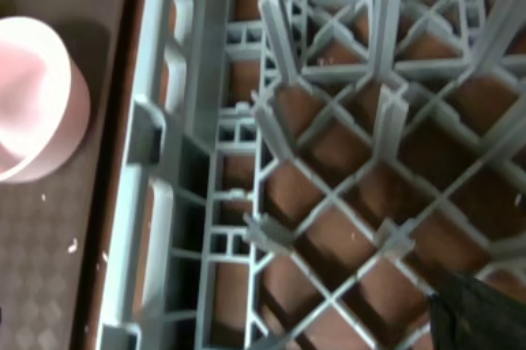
1. What's the lateral misalignment of the white-pink bowl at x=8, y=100 relative to the jaws?
Left: 15.7 centimeters
2. How far forward along the tool axis does the white-pink bowl sit relative to the gripper's fingertips?
25.5 centimeters
